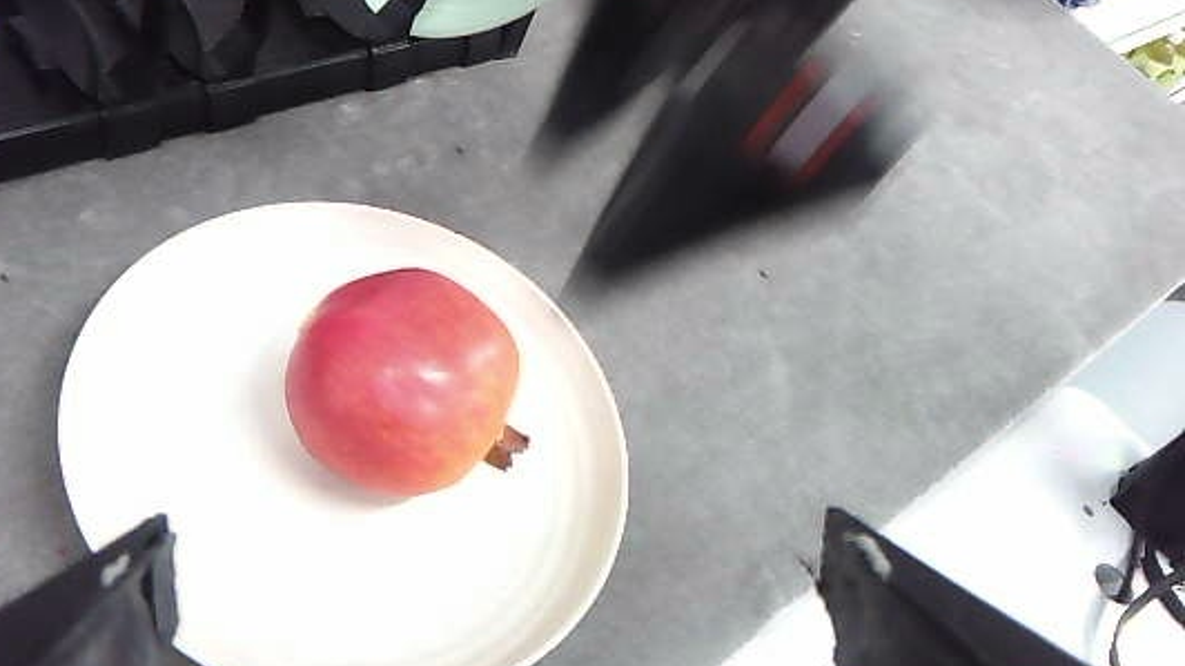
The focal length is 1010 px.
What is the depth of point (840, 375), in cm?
49.6
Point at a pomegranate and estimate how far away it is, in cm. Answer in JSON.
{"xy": [399, 377], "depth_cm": 32.0}
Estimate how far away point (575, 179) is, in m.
0.521
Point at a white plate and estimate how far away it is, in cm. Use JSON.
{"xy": [330, 595], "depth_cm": 34.3}
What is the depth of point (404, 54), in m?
0.509
